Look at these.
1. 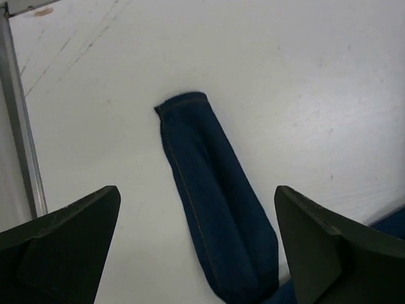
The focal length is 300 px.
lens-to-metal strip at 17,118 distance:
0.443 metres.
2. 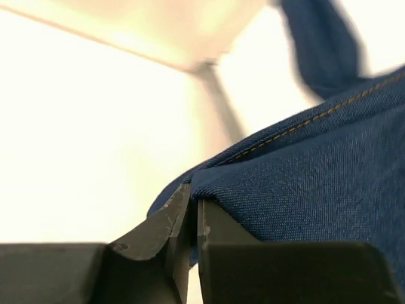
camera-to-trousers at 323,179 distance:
0.130 metres.
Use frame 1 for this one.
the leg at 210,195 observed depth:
0.382 metres.
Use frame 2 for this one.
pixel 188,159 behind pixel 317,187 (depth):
0.386 metres.
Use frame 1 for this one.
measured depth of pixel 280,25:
0.411 metres.
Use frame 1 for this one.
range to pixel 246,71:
0.409 metres.
